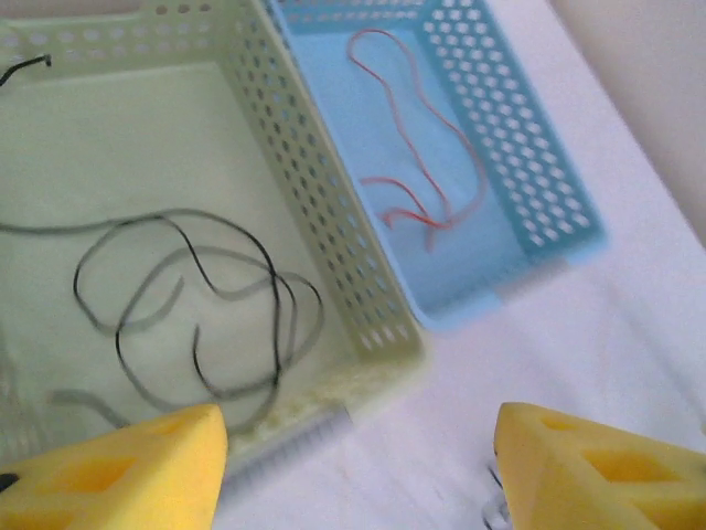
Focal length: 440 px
**Which is the far one, pixel (577, 394) or pixel (222, 49)? Answer in a sentence.**
Pixel (577, 394) is deeper.

**How much distance separates the camera from pixel (24, 184)? Tell me briefly.**
About 26.4 centimetres.

**Depth-wise, which is further back, pixel (21, 163) or pixel (498, 375)? Answer in a sentence.**
It would be pixel (498, 375).

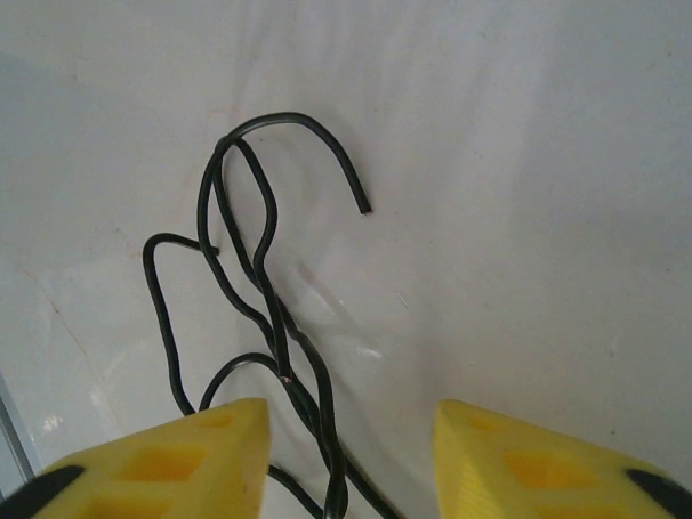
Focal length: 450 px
**Which is the far one, pixel (34, 118) or pixel (417, 191)? Answer in a sentence.**
Pixel (34, 118) is deeper.

**How much distance separates the camera from pixel (373, 129)? Tell me briefly.**
About 11.4 centimetres.

**Depth-wise, which is further back, pixel (598, 423) or pixel (324, 186)? Answer in a sentence.**
It would be pixel (324, 186).

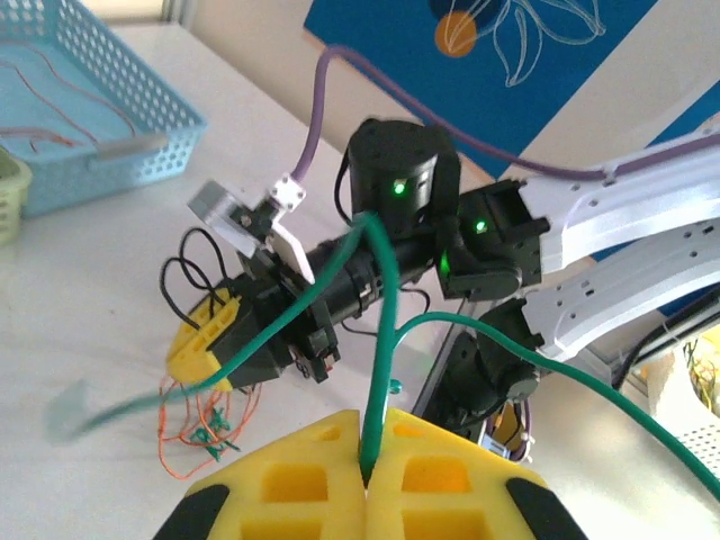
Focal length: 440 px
**Which is the far one, pixel (177, 325) or pixel (509, 219)? Answer in a sentence.**
Pixel (177, 325) is deeper.

**How much distance separates the camera from pixel (35, 413)? Tell me briefly.**
About 32.6 centimetres.

**Depth-wise, which is further back, pixel (362, 402) or pixel (408, 267)? Answer in a sentence.**
It would be pixel (362, 402).

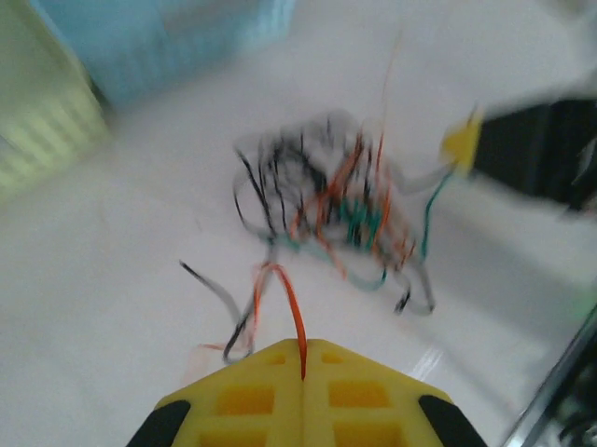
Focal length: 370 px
**Which is the far one, pixel (235, 146) or pixel (486, 153)? Answer in a sentence.**
Pixel (235, 146) is deeper.

**How much distance separates the camera from pixel (63, 222)? Tell me briefly.**
About 28.7 centimetres.

